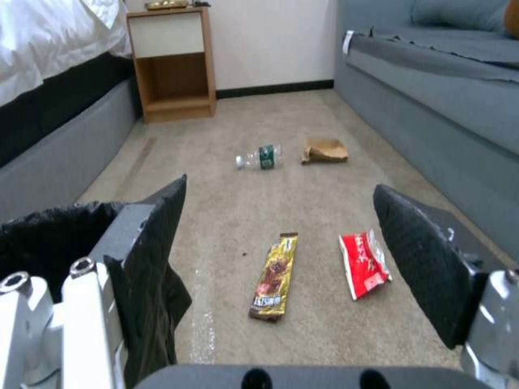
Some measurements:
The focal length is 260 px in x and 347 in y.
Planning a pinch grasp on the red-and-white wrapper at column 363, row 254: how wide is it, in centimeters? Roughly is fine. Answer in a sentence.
The real-world width of the red-and-white wrapper at column 363, row 254 is close to 10 cm.

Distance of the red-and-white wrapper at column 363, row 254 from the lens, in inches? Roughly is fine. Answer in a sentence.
In camera coordinates, the red-and-white wrapper at column 363, row 254 has a depth of 25 in.

